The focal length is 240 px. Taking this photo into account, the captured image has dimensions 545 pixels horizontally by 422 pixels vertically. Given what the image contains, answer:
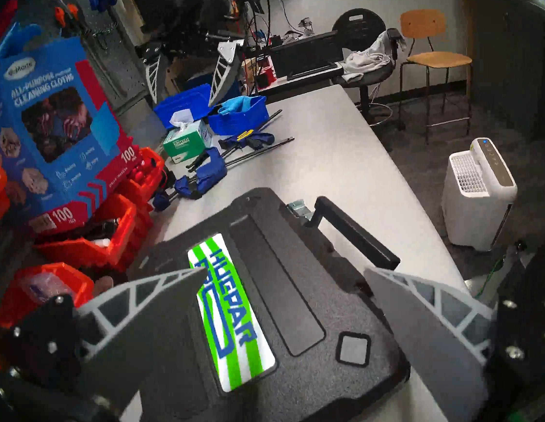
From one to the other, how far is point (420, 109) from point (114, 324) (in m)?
2.796

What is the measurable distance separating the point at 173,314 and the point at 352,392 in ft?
0.386

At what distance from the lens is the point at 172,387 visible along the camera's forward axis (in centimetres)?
16.2

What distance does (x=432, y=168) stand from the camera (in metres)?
1.545

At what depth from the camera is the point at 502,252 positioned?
980 mm

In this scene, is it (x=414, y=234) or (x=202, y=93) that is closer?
(x=414, y=234)

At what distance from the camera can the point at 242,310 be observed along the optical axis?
19.3 centimetres

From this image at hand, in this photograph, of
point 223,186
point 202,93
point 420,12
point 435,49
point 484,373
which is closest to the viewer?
point 484,373

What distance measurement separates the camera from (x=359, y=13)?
1.563 meters

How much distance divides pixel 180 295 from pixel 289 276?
0.121m

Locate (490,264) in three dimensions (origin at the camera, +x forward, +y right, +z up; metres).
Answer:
(0.969, 1.072, -0.269)

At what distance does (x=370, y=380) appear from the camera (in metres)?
0.129

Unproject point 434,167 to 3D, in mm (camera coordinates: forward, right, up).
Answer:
(1552, 1162, 311)

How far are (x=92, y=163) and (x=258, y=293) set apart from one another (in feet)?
1.007

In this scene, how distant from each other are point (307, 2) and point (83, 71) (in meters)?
2.292

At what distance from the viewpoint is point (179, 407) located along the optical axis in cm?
15.0

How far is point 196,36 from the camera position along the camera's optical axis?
0.985 ft

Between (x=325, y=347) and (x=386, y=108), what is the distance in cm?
252.4

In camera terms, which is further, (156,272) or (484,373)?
(156,272)

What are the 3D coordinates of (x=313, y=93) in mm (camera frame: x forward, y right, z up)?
(820, 148, 428)

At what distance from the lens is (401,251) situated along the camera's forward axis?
0.299 metres

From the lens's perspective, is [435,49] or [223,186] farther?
[435,49]

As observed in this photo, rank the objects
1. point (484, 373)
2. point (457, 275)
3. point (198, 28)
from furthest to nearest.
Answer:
point (198, 28), point (457, 275), point (484, 373)
